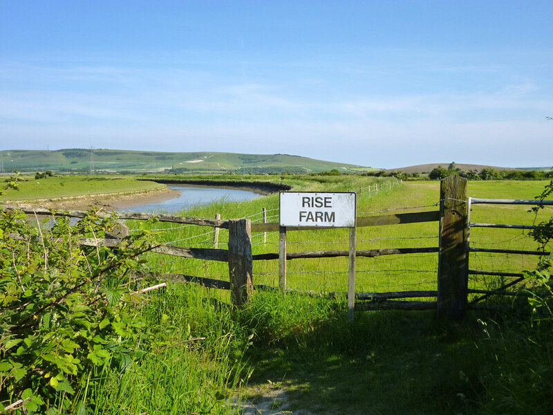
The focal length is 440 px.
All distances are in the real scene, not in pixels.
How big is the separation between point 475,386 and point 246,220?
3345mm

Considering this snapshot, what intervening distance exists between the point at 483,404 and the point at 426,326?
2.09 m

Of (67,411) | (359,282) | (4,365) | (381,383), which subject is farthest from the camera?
(359,282)

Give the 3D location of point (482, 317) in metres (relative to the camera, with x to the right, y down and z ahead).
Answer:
(2.69, 1.43, 5.69)

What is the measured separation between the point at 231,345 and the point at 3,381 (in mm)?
3204

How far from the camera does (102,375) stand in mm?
3355

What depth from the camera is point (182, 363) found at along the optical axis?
157 inches

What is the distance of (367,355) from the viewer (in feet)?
17.8

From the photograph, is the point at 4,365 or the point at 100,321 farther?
the point at 100,321

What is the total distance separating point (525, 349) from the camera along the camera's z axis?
3953mm

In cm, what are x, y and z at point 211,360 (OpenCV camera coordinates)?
(-80, 188, 540)

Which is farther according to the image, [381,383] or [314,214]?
[314,214]

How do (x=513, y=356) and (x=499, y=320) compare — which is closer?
(x=513, y=356)

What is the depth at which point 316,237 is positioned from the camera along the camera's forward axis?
14.5 metres

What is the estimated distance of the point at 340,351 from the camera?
5559mm

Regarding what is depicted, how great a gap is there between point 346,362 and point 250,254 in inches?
76.1

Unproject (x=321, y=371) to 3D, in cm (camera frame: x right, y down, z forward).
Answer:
(53, 194, 517)

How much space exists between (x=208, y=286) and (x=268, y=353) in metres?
1.34

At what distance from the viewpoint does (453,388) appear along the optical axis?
4438 mm

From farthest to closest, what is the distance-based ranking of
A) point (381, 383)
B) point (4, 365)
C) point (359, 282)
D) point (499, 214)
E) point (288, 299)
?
point (499, 214) → point (359, 282) → point (288, 299) → point (381, 383) → point (4, 365)

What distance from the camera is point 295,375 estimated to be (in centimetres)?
514

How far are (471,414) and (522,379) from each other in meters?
0.63

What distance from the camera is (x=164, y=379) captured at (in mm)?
3518
